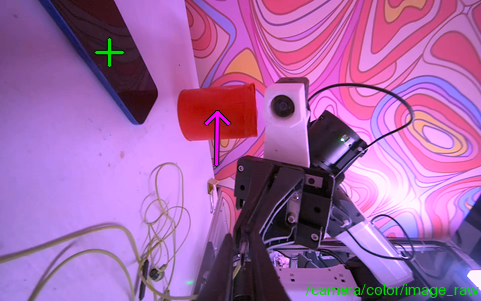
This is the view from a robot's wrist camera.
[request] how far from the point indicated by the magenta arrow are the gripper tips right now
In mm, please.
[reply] About 259 millimeters
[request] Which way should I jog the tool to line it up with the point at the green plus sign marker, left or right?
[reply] Left
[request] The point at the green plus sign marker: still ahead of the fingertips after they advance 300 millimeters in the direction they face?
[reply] No
